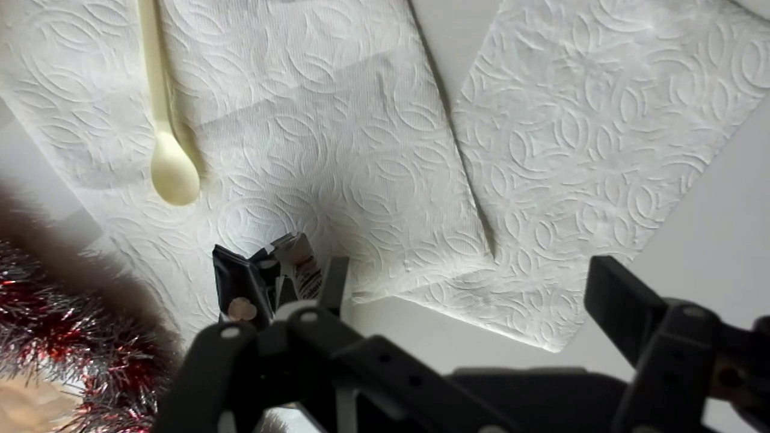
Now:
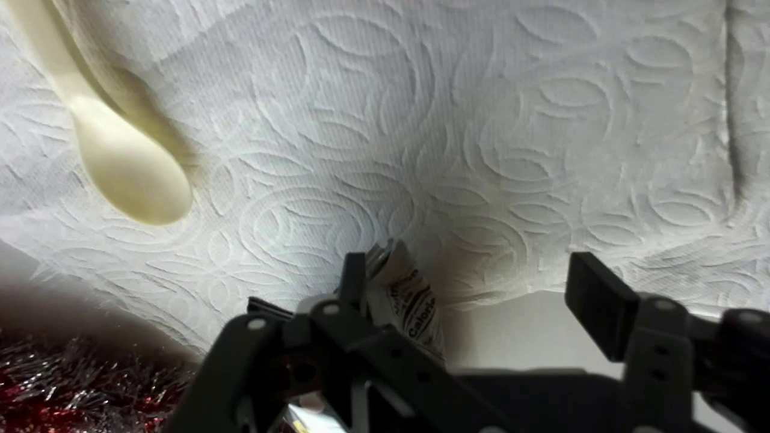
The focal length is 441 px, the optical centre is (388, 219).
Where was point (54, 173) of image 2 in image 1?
[131, 170]
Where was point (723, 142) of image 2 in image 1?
[473, 206]
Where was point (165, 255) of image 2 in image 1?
[171, 232]
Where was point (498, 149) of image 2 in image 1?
[361, 193]
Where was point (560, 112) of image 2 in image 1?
[389, 177]
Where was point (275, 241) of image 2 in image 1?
[236, 231]
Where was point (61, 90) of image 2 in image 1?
[156, 128]
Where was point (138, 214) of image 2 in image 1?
[167, 199]
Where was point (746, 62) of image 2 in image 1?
[473, 166]
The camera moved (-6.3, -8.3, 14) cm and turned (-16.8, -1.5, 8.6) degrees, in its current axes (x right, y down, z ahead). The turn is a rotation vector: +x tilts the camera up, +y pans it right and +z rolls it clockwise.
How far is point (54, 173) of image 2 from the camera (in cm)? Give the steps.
Same point in image 1: (131, 170)
Lens distortion: small
With the camera's turn undone = (131, 170) rotated by (16.8, 1.5, -8.6) degrees = (115, 75)
Disparity in y = 75 - 173 = -98 px
Pixels from centre = 75 - 219 = -144 px
Depth = (focal length * move down - pixels from centre * move ahead) / disparity = (441 * (-8.3) - (-144) * 14) / (-98) = (-3660.3 - (-2016)) / (-98) = -1644.3 / (-98) = 16.8 cm
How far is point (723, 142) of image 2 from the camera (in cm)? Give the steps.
Same point in image 1: (473, 206)
Lens distortion: small
With the camera's turn undone = (473, 206) rotated by (16.8, 1.5, -8.6) degrees = (477, 57)
Disparity in x = 477 - 723 = -246 px
Pixels from centre = 477 - 388 = 89 px
Depth = (focal length * move right - pixels from centre * move ahead) / disparity = (441 * (-6.3) - 89 * 14) / (-246) = (-2778.3 - 1246) / (-246) = -4024.3 / (-246) = 16.4 cm
